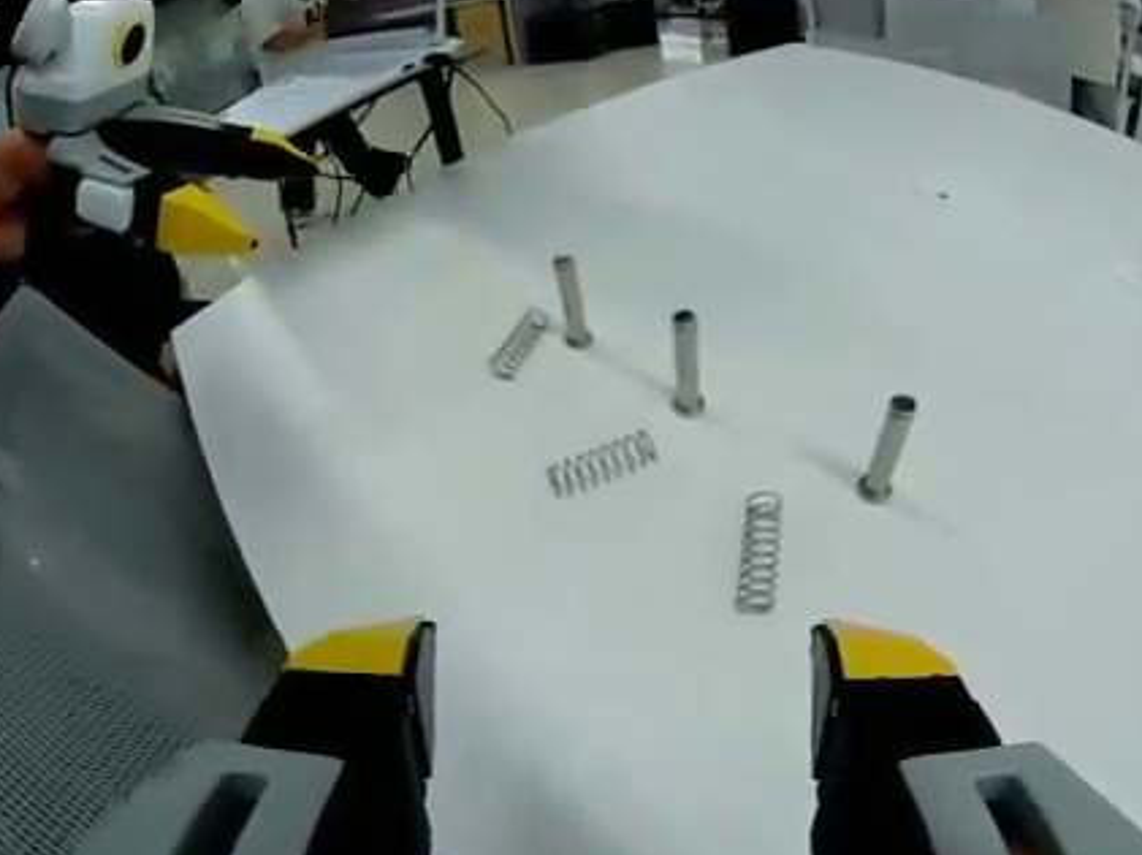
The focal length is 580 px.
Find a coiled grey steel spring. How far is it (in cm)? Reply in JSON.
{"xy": [622, 457], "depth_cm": 28.0}
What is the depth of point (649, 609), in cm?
21.9
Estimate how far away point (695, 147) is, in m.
0.570
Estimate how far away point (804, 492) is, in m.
0.251
